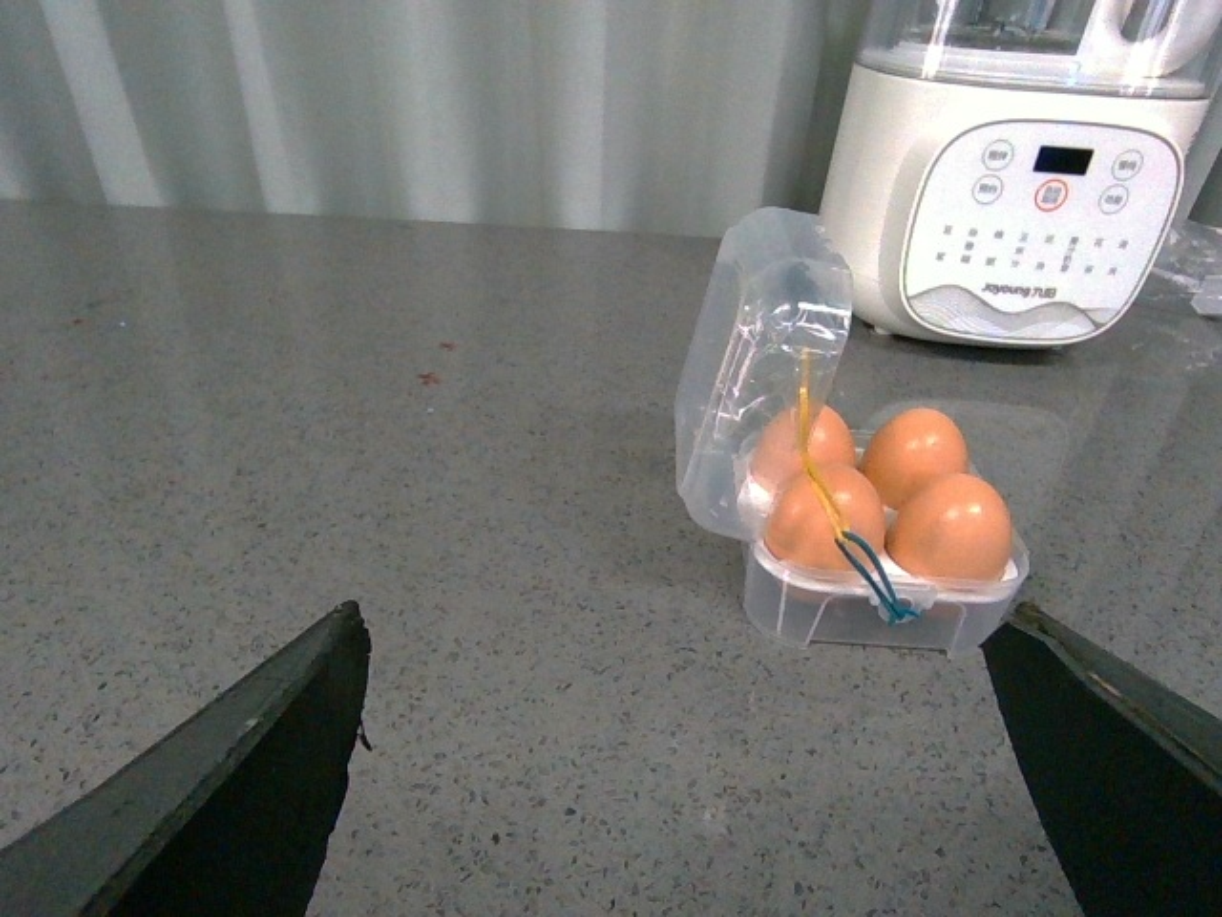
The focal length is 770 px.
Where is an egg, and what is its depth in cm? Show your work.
Position in the image: (951, 533)
Endpoints: (948, 474), (948, 577)
Apparent span = 577 − 474 = 103 px
Real span ≈ 3.6 cm
Distance = focal length × real span ÷ apparent span = 770 × 3.6 ÷ 103 = 26.9 cm
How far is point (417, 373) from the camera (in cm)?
45.3
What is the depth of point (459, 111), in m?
0.69
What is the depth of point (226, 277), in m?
0.58
